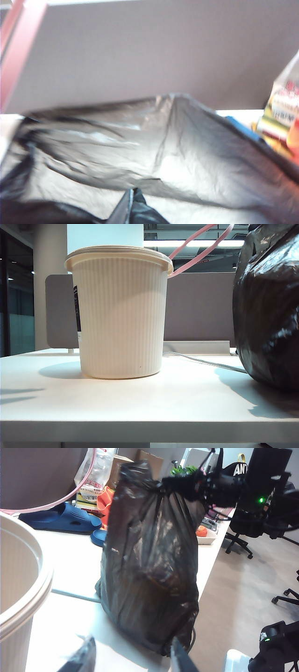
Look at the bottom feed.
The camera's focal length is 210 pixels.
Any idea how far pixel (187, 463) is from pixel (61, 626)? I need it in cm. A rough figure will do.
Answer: About 225 cm.
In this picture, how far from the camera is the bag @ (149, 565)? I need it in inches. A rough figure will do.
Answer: About 15 in.
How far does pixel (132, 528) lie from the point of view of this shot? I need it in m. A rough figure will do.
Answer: Estimated at 0.40 m.
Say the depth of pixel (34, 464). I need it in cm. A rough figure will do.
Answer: Its depth is about 71 cm.
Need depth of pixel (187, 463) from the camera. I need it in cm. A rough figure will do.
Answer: Depth: 229 cm.
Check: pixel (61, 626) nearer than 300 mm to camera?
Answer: No
